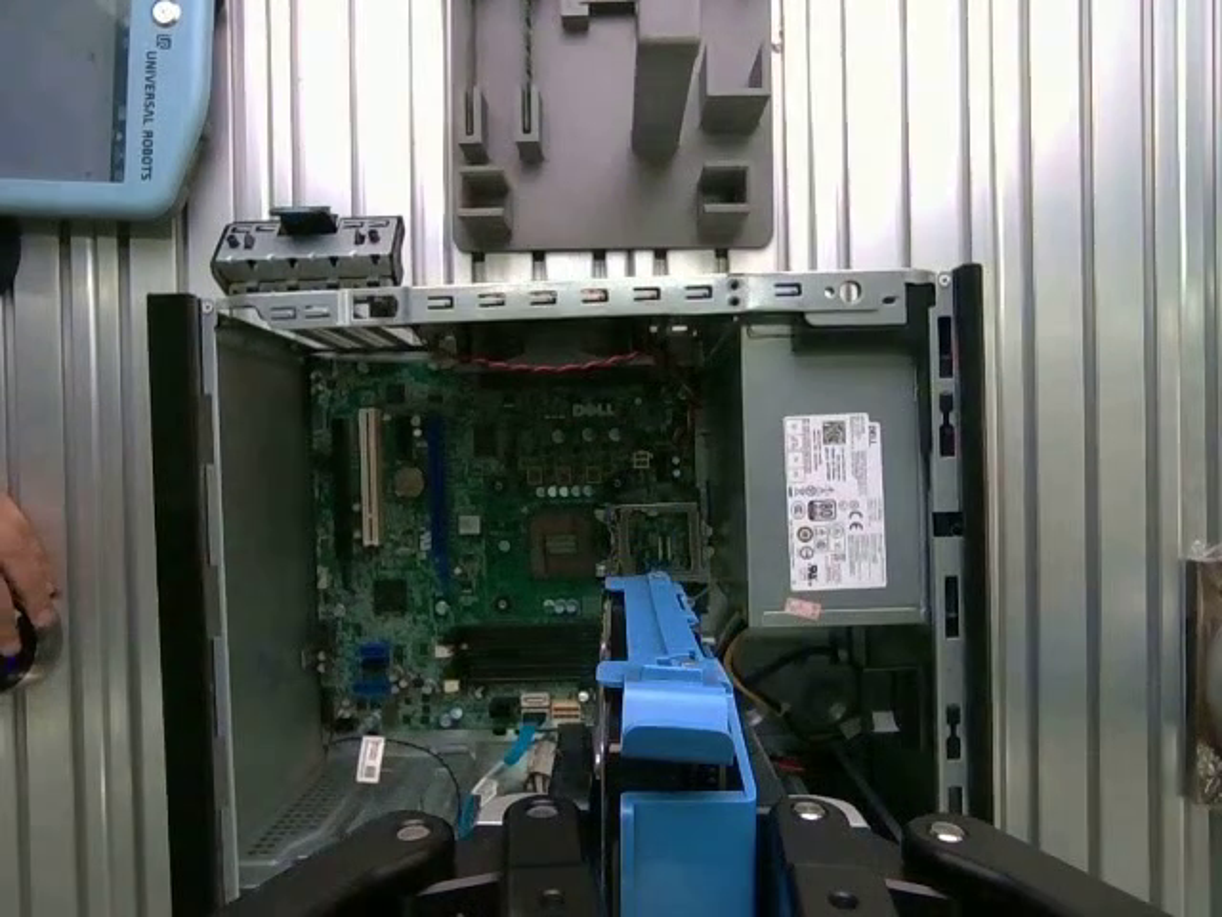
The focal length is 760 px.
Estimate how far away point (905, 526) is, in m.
0.331
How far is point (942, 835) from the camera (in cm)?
10.6
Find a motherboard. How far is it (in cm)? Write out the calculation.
Pixel: (482, 495)
Edges: (317, 546), (705, 540)
Span in pixels = √((705 − 317)² + (546 − 540)²) = 388 px
Actual span ≈ 24.4 cm
Depth = focal length × actual span / span in pixels = 760 × 24.4 / 388 = 47.8 cm
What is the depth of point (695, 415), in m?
0.475
